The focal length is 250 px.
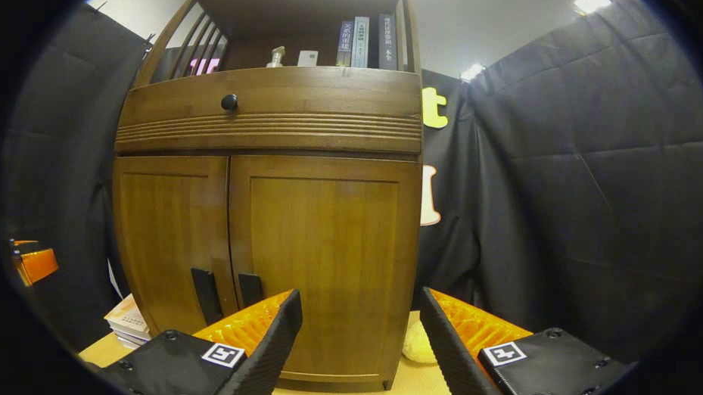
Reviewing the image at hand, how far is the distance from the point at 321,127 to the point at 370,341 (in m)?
0.392

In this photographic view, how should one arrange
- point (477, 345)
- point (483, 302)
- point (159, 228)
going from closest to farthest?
point (477, 345) < point (159, 228) < point (483, 302)

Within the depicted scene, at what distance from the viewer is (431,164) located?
3.316 feet

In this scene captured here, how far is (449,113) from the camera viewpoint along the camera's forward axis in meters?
1.073

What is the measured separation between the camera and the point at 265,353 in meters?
0.077

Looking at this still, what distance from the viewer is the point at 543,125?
61.7cm

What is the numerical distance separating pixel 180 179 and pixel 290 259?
0.704ft

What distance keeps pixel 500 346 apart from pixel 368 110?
315mm

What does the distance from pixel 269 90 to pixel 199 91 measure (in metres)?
0.123

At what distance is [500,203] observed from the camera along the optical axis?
84.9 centimetres

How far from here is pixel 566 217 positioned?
20.91 inches

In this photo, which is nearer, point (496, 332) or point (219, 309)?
point (496, 332)

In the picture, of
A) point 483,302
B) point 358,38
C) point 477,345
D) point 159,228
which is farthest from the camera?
point 483,302

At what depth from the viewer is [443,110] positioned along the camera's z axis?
1.079 meters

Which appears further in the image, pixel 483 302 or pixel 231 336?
pixel 483 302

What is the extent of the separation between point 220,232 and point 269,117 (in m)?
0.196

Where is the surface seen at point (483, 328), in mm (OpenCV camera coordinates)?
(60, 70, 85)

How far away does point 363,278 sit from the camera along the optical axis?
333 millimetres

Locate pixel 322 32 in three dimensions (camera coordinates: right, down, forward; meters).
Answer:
(-0.096, -0.580, 0.583)

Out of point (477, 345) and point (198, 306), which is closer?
point (477, 345)

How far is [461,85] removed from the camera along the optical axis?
3.662 feet

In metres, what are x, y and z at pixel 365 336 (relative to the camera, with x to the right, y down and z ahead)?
(0.020, 0.264, 0.344)

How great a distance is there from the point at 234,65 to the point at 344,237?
71.7 cm
